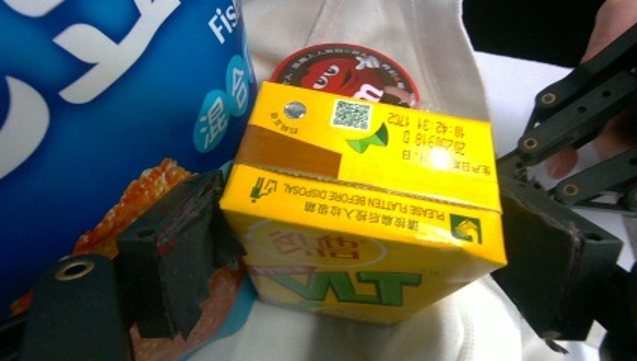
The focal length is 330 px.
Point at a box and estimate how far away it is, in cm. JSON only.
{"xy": [361, 199], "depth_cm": 7.4}
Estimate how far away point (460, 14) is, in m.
0.138
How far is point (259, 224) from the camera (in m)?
0.068
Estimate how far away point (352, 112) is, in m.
0.086
